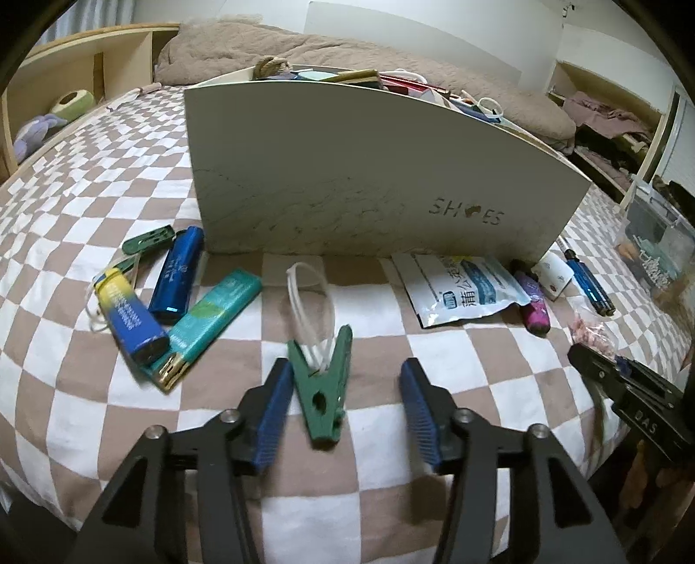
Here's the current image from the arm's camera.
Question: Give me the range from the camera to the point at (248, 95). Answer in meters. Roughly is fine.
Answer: approx. 0.09 m

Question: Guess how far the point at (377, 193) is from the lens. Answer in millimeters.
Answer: approx. 149 mm

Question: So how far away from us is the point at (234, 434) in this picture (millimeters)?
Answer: approx. 70 mm

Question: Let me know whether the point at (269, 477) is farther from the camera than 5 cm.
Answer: yes

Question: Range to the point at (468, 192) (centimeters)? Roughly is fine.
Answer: approx. 15 cm

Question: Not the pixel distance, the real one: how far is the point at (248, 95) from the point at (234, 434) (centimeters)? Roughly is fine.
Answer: approx. 14 cm

